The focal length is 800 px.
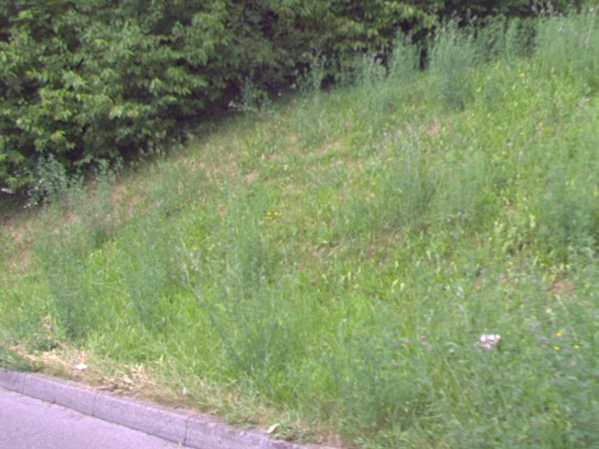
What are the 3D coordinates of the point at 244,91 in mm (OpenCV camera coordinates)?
(-825, -1953, 12040)

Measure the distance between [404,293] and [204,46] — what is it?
18.8ft

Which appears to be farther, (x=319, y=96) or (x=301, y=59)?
(x=301, y=59)

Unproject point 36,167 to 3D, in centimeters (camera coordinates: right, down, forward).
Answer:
(-366, -78, 1129)

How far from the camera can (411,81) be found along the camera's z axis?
1009 cm

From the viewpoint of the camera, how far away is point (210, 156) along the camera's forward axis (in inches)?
396

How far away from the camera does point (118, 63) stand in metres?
10.6

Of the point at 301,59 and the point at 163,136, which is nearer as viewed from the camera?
the point at 163,136

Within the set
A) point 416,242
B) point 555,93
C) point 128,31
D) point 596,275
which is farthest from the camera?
point 128,31

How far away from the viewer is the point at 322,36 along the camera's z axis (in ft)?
37.1

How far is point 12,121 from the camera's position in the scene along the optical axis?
37.8 ft

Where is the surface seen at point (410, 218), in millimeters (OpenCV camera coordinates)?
(913, -52, 6570)

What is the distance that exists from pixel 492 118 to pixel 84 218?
4557 mm

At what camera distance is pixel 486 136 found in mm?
7348

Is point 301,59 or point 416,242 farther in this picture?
point 301,59

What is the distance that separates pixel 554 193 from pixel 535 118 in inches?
60.2

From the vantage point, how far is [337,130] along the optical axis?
29.9ft

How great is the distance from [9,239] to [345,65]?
4.85m

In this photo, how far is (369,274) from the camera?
618cm

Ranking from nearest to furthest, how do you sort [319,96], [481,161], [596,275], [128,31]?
1. [596,275]
2. [481,161]
3. [319,96]
4. [128,31]

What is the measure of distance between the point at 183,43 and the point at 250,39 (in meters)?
0.98

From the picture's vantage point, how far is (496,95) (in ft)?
26.0

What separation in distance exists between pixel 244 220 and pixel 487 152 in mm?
2507
